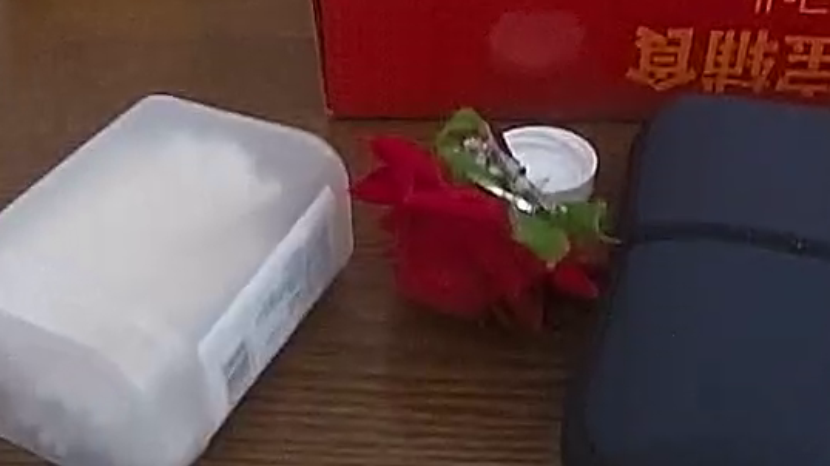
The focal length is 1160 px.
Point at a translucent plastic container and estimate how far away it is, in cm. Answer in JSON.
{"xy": [138, 290], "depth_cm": 21.8}
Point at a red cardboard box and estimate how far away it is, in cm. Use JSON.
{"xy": [816, 5], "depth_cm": 30.3}
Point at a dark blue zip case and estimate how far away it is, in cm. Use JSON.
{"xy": [747, 329], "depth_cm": 22.5}
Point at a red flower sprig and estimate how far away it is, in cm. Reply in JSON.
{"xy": [477, 236], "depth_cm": 24.0}
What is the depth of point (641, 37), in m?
0.312
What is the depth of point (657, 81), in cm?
32.2
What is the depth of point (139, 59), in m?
0.370
